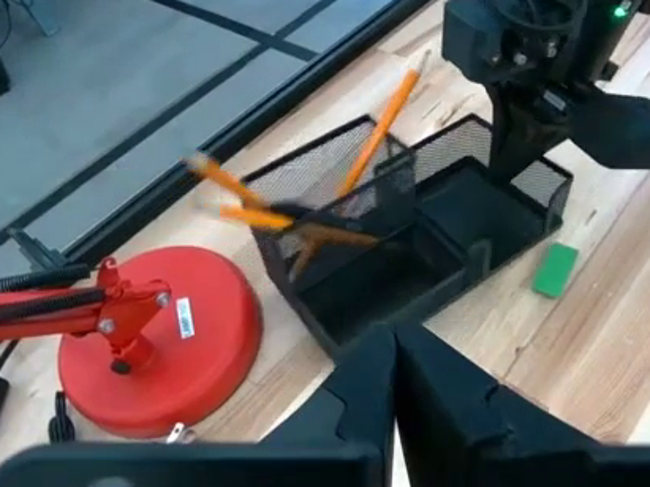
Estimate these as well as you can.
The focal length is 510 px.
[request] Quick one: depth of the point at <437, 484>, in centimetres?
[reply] 7.2cm.
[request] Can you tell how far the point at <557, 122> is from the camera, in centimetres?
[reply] 30.3cm.
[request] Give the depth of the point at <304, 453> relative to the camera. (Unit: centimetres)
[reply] 3.4cm.
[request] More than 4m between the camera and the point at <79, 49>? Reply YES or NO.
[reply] NO.
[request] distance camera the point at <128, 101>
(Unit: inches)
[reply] 85.7in.
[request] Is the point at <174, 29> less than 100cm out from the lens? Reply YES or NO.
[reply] NO.
